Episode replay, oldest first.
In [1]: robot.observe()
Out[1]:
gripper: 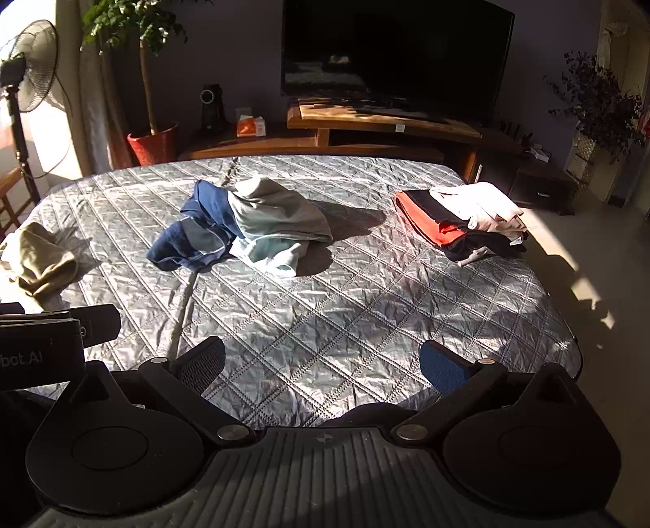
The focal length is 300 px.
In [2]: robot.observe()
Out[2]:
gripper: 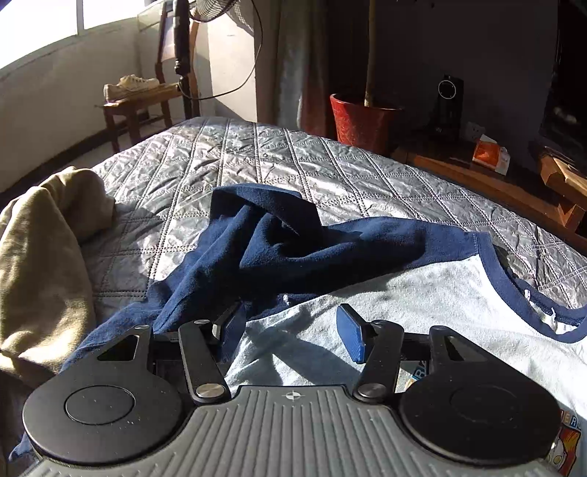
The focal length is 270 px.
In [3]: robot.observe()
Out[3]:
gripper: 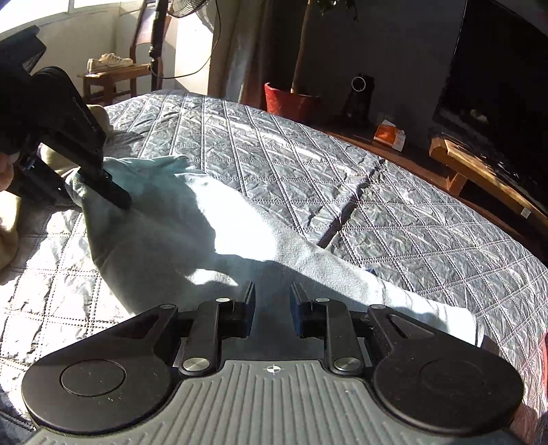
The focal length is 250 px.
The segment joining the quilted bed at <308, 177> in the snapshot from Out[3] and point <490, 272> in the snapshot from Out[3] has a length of 319 mm.
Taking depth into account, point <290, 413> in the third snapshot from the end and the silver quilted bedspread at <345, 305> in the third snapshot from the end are 170 mm apart.
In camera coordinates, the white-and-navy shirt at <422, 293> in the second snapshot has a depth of 191 mm.
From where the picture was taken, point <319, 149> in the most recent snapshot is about 417 mm away.
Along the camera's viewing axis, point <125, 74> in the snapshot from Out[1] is 949 mm out.
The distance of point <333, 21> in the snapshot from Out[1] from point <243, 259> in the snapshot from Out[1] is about 1082 mm.
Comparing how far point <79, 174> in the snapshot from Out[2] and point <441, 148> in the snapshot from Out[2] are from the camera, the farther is point <441, 148> in the snapshot from Out[2].
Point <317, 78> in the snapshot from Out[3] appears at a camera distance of 930 mm.
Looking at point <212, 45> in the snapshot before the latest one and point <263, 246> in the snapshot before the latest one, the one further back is point <212, 45> in the snapshot before the latest one.
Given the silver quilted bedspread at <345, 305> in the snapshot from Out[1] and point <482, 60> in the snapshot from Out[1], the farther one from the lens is point <482, 60> in the snapshot from Out[1].
